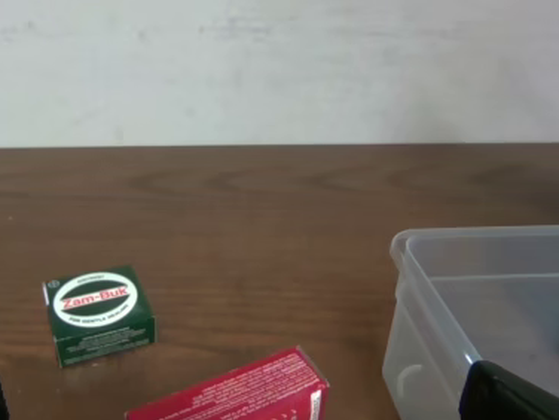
**Question:** depth from camera for the green box
Use a full sentence.
**Answer:** The camera is separated from the green box by 31.3 cm.

**Question:** Please report the distance between the lens and the container at pixel (x=507, y=286). Use a full sentence.
**Answer:** The distance from the camera to the container at pixel (x=507, y=286) is 28.8 cm.

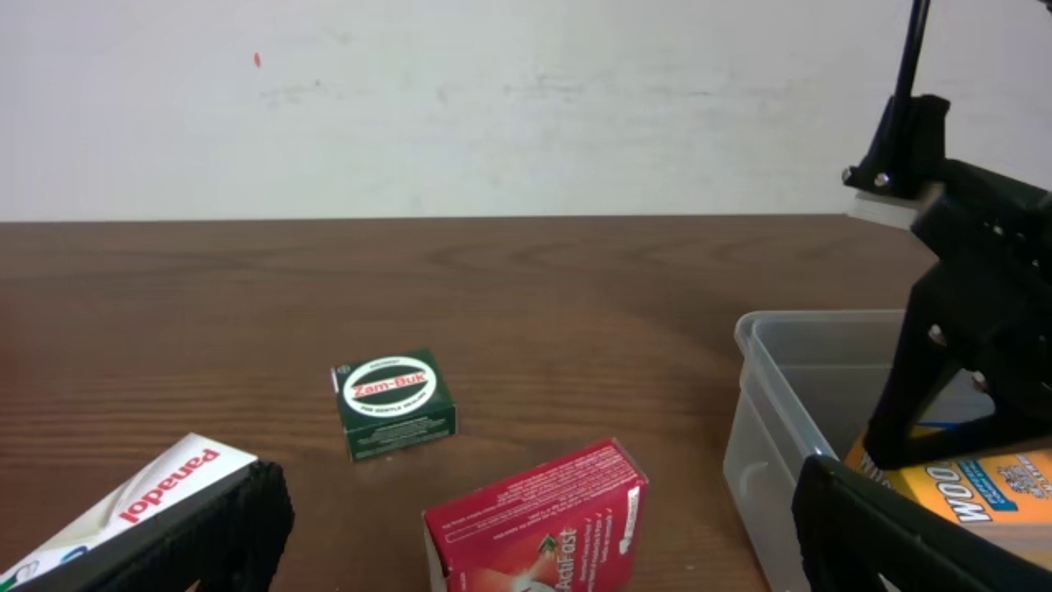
**Question:** depth from camera for the container at pixel (x=819, y=354)
Use a full sentence.
**Answer:** The camera is separated from the container at pixel (x=819, y=354) by 28.1 cm.

**Question:** Please report the distance between the lens and the green box at pixel (x=396, y=405). Use a full sentence.
**Answer:** The distance from the camera to the green box at pixel (x=396, y=405) is 31.3 cm.

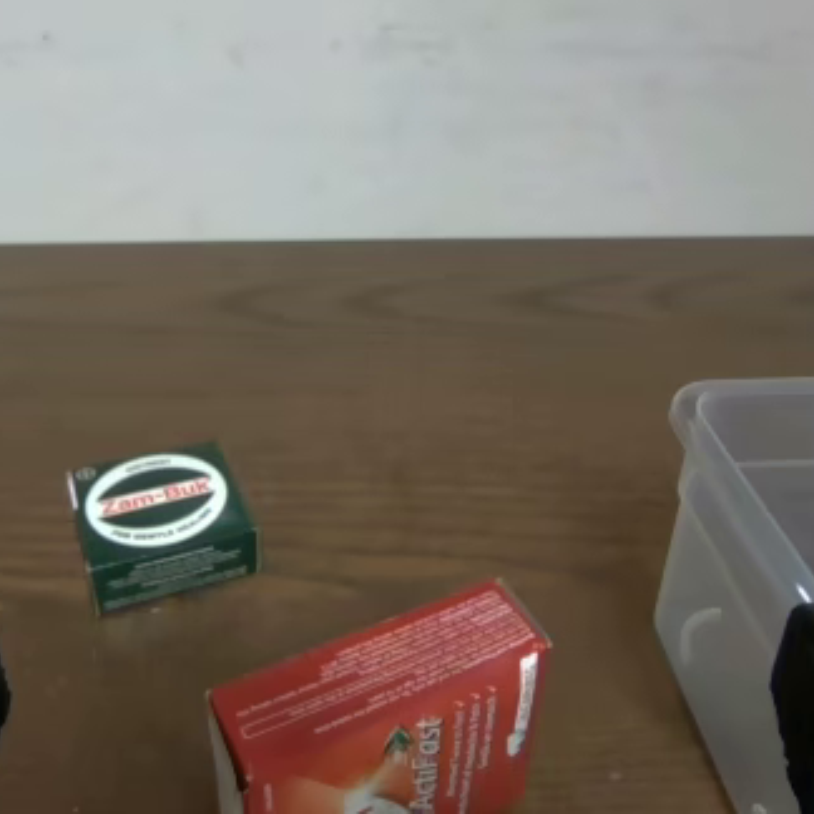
**Question:** depth from camera for the red box at pixel (x=383, y=724)
Use a full sentence.
**Answer:** The camera is separated from the red box at pixel (x=383, y=724) by 19.5 cm.

**Question:** Please report the distance between the lens and the green box at pixel (x=167, y=526). Use a full sentence.
**Answer:** The distance from the camera to the green box at pixel (x=167, y=526) is 31.3 cm.

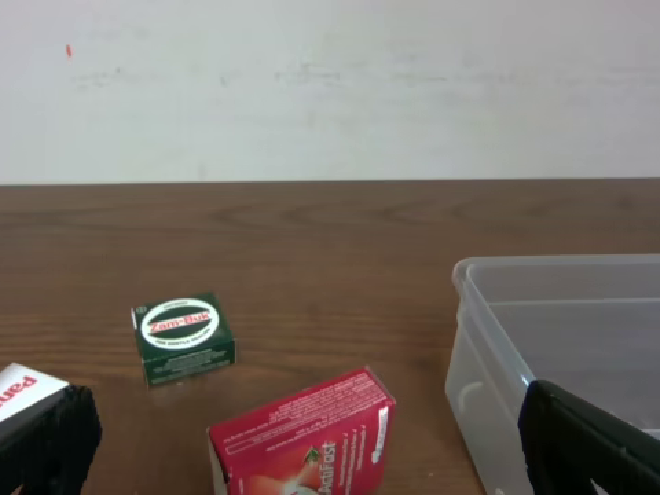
**Question:** depth from camera for the green box at pixel (x=180, y=325)
Use a full sentence.
**Answer:** The camera is separated from the green box at pixel (x=180, y=325) by 32.4 cm.

**Question:** Please report the distance between the lens and the container at pixel (x=612, y=325). Use a full sentence.
**Answer:** The distance from the camera to the container at pixel (x=612, y=325) is 30.1 cm.

